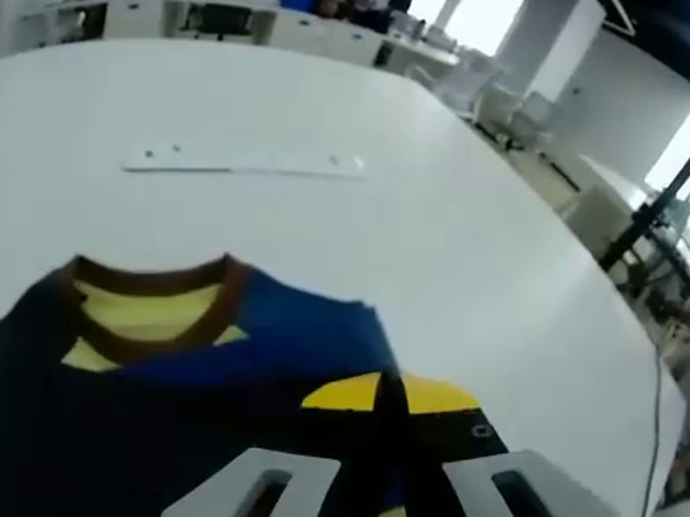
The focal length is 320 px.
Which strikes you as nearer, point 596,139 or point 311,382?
point 311,382

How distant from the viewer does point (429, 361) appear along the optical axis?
24.0 centimetres

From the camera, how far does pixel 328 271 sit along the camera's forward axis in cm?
27.3

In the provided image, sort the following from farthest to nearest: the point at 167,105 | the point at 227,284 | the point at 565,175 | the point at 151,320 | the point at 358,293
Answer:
the point at 565,175 > the point at 167,105 > the point at 358,293 > the point at 227,284 > the point at 151,320

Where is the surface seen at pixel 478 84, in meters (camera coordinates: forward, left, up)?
(1.906, -0.935, 1.256)

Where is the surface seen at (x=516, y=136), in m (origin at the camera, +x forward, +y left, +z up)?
(2.818, -1.773, 1.287)

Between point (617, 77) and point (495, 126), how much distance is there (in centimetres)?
252.1

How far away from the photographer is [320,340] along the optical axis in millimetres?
219

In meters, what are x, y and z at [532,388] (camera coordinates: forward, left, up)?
(0.245, -0.172, -0.127)

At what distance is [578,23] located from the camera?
7.546 ft

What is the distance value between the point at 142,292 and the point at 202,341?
58mm

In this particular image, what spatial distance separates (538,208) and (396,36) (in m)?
2.360

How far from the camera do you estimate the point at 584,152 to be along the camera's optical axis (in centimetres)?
355.4

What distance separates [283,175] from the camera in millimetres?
346

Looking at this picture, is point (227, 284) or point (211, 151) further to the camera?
point (211, 151)

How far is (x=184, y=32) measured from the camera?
2.131 m

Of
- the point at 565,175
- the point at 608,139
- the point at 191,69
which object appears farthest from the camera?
the point at 565,175

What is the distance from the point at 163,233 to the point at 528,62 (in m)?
4.407

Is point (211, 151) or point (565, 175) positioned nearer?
point (211, 151)

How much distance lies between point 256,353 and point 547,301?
0.346 m

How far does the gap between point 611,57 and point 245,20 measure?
493.4cm

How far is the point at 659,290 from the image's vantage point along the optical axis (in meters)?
1.141

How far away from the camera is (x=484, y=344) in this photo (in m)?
0.268
